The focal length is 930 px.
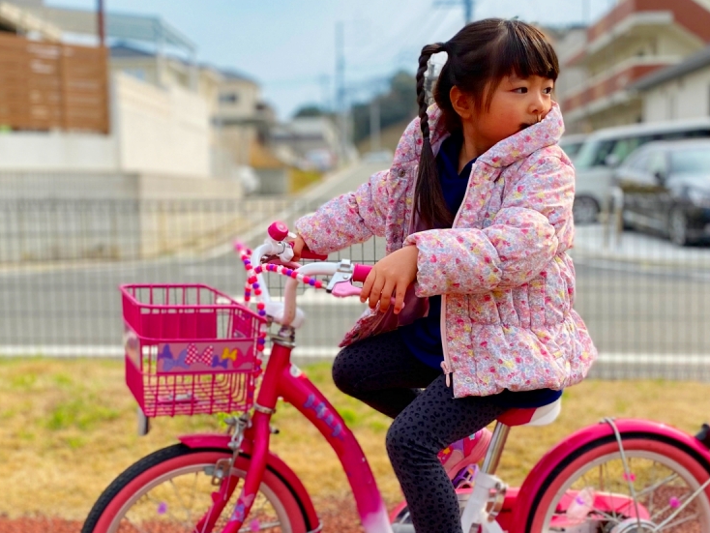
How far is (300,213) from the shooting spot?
1010 centimetres

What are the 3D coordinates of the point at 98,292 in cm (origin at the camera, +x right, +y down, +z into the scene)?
(-279, 28, 997)

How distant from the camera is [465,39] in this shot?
7.62 feet

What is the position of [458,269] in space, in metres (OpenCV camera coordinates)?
(0.23, 0.01, 2.14)

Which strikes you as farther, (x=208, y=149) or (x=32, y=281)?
(x=208, y=149)

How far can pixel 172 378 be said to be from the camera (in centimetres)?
230

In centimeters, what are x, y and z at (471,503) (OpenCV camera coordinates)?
(33, 67, 264)

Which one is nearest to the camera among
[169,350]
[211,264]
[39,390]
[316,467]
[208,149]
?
[169,350]

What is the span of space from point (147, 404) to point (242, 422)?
0.33 metres

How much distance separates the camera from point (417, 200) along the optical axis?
8.07ft

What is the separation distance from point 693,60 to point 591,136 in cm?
879

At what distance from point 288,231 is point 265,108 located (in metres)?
75.6

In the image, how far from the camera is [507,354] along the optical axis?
2325 mm

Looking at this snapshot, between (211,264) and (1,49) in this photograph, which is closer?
(211,264)

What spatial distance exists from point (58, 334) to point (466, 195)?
6237 mm

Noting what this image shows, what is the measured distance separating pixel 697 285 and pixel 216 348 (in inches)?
337

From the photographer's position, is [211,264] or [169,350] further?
[211,264]

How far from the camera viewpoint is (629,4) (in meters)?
36.2

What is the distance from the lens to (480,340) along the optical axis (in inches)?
92.2

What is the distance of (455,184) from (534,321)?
0.42m

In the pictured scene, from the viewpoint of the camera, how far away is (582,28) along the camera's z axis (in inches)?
1923

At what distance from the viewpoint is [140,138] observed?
1943 centimetres

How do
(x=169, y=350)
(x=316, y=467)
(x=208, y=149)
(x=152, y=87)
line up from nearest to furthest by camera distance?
(x=169, y=350) → (x=316, y=467) → (x=152, y=87) → (x=208, y=149)
